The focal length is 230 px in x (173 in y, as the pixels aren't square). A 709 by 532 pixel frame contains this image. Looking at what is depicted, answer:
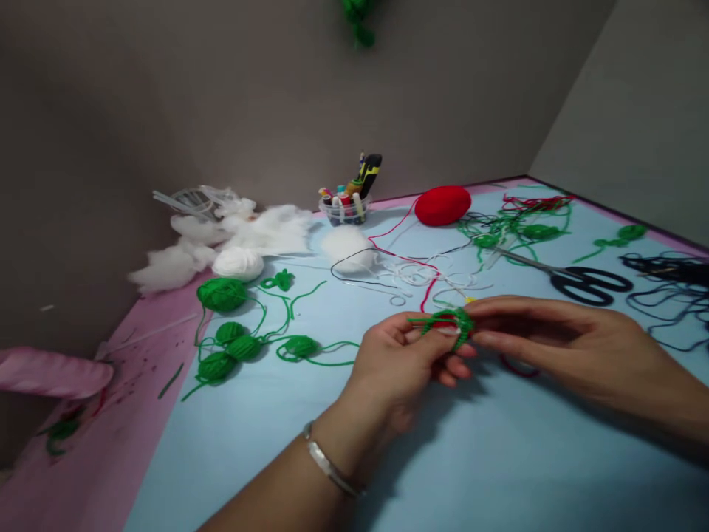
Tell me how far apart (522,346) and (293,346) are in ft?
0.653

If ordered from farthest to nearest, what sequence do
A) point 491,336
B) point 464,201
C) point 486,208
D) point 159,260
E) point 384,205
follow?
point 384,205, point 486,208, point 464,201, point 159,260, point 491,336

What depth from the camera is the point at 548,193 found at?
1.621 feet

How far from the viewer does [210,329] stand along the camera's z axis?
294 millimetres

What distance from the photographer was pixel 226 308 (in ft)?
0.968

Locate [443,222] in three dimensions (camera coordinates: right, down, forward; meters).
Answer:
(0.144, -0.099, 0.430)

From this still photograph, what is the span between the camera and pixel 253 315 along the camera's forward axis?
0.310 m

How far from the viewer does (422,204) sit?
0.432 m

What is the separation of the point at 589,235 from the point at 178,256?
61.6 centimetres

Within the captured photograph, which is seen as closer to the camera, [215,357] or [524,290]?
[215,357]

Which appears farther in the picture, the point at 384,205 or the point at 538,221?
the point at 384,205

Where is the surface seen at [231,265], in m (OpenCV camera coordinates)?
(-0.188, -0.001, 0.325)

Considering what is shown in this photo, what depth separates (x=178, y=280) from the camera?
0.355 meters

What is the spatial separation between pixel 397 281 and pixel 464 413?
0.186 m

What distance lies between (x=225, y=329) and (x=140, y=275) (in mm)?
221

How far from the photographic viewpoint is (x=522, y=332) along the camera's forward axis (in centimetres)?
22.3

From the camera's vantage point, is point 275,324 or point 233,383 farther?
point 275,324

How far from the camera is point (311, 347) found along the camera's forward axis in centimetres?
25.2

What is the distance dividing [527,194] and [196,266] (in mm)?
622

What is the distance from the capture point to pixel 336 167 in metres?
0.987

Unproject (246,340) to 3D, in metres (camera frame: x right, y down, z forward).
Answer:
(-0.127, 0.116, 0.253)

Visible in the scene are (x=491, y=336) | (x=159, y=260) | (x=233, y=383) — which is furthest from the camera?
(x=159, y=260)

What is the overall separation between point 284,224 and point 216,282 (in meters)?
0.210
